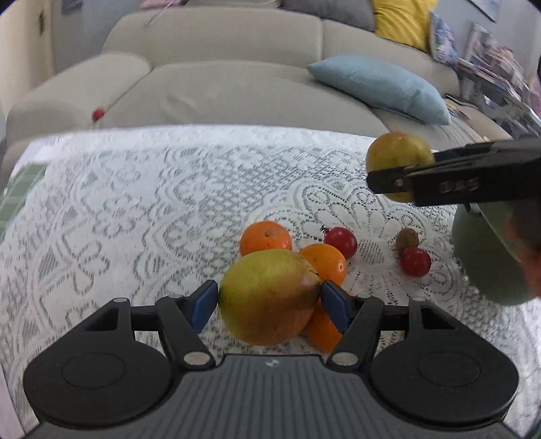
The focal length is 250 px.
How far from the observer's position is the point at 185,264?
213 mm

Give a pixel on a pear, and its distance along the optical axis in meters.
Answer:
(267, 295), 0.131 meters

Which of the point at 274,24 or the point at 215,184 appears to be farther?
the point at 274,24

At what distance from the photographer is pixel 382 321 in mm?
87

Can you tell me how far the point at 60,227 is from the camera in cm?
21.3

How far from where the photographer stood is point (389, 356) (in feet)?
0.186

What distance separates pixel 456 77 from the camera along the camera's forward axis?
106.9 centimetres

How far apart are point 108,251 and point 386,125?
0.699m

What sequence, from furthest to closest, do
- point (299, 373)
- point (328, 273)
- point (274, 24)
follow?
point (274, 24) → point (328, 273) → point (299, 373)

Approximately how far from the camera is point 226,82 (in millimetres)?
568

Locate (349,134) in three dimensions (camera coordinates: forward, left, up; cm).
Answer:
(45.6, -15.1, 17.9)

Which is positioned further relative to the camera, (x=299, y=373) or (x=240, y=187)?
(x=240, y=187)

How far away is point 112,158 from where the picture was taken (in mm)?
310

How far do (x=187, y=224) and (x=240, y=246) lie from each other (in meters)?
0.073

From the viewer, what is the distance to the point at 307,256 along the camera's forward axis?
0.196 m

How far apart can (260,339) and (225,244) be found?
11.7 cm

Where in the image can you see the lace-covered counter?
(135, 202)

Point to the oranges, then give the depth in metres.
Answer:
(265, 236), 0.200 metres

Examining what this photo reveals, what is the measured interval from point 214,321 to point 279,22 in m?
1.173

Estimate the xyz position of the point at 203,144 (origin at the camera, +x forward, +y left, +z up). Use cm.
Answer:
(35.7, 10.3, 12.2)
